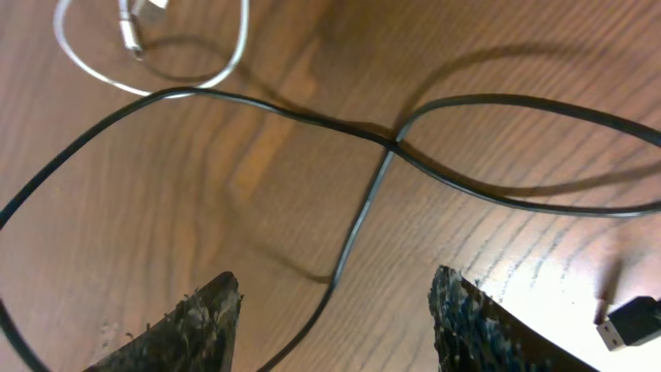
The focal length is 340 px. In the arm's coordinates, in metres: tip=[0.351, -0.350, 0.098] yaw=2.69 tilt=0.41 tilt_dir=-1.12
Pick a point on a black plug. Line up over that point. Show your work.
Black plug: at (630, 329)
Spot straight below the gripper: (387, 213)
Gap right in the image: about 0.118 m
Gap up in the image: about -0.045 m
Image right, in the arm's axes = (cos(yaw), sin(yaw)) = (cos(2.69), sin(2.69)) = (-0.900, 0.436)
Image up, in the arm's axes = (-sin(yaw), cos(yaw)) = (-0.436, -0.900)
Move = gap right * image right + gap up * image up = 0.118 * (-0.900, 0.436) + (-0.045) * (-0.436, -0.900) = (-0.087, 0.092) m
Target = tip + move = (0.351, -0.350) + (-0.087, 0.092) = (0.264, -0.258) m
Distance to move = sqrt((-0.087)^2 + 0.092^2) = 0.127 m
Lined up already (within 0.02 m)? 0.127 >= 0.02, so no
